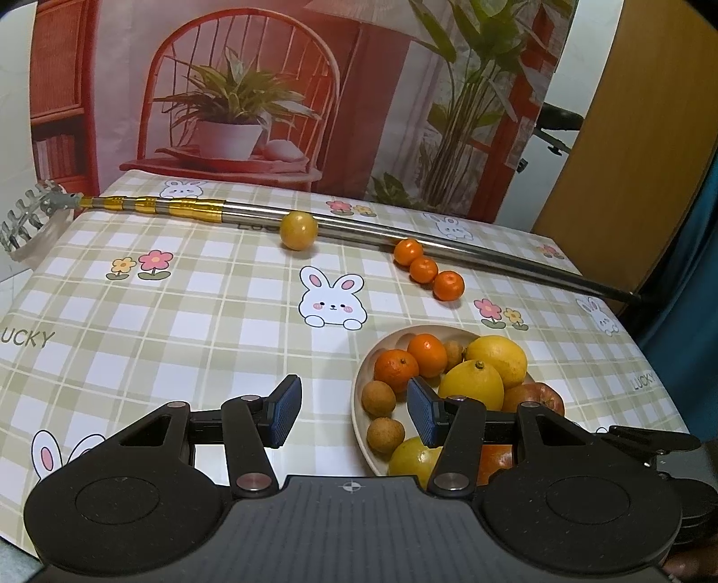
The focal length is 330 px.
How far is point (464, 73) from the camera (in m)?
0.585
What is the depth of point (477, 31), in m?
0.512
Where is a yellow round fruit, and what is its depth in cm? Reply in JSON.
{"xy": [297, 227], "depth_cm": 37.7}
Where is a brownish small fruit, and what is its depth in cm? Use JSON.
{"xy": [542, 393], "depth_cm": 23.5}
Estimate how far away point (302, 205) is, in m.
0.500
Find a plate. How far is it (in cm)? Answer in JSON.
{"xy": [400, 339], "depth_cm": 30.0}
